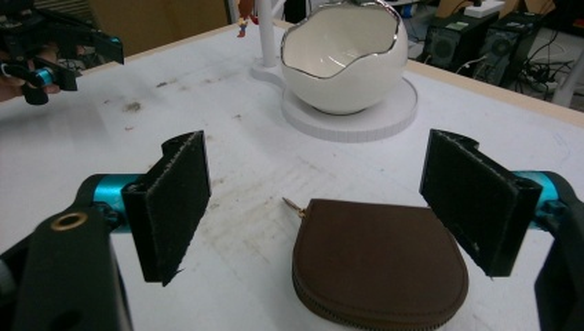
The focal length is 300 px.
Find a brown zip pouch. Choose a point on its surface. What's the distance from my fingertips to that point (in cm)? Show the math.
Where the fingertips would meet: at (315, 182), depth ~ 11.2 cm
Brown zip pouch: at (380, 275), depth ~ 17.8 cm
Forward = object depth - fingertip depth = 17.8 - 11.2 = 6.6 cm
Right of the fingertips ~ 4.4 cm
Down from the fingertips ~ 5.9 cm
Straight-line distance = sqrt(forward**2 + right**2 + down**2) = sqrt(6.6**2 + 4.4**2 + 5.9**2) = 9.9 cm
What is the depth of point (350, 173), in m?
0.285
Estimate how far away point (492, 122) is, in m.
0.329
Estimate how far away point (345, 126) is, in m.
0.319
